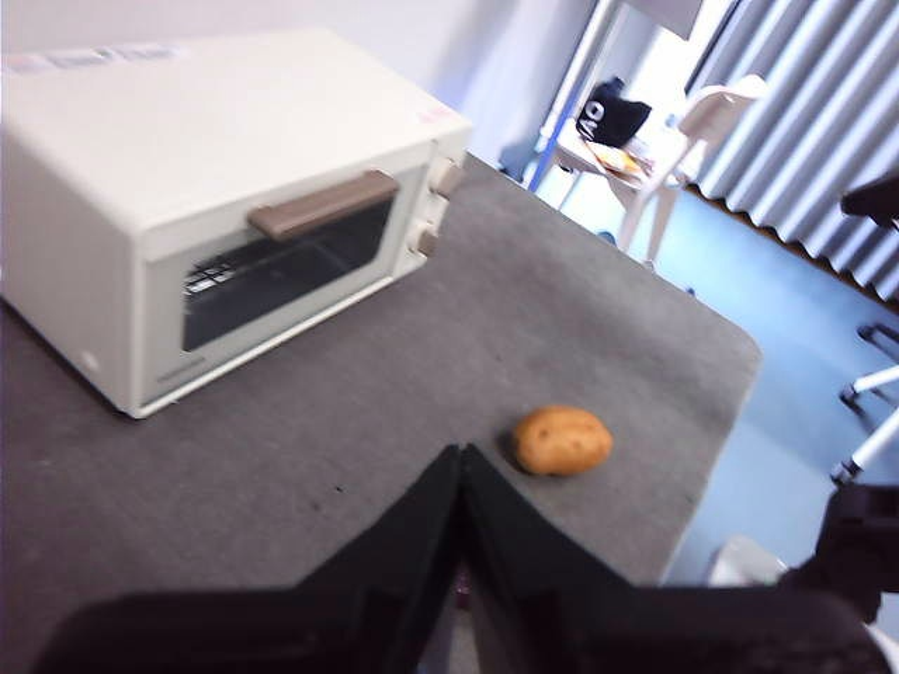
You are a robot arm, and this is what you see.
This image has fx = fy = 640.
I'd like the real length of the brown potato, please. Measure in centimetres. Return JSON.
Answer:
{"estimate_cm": 9.1}
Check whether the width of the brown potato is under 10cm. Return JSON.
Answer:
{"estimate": true}
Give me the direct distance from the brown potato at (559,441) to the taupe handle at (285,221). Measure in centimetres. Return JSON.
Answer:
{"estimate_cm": 29.8}
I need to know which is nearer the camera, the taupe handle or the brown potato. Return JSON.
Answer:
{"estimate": "taupe handle"}
